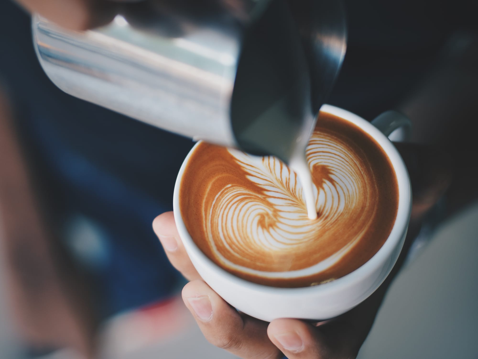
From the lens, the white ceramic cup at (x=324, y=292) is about 0.202 m away.
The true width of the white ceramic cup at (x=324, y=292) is 0.096 m.
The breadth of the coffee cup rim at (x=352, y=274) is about 0.101 m.
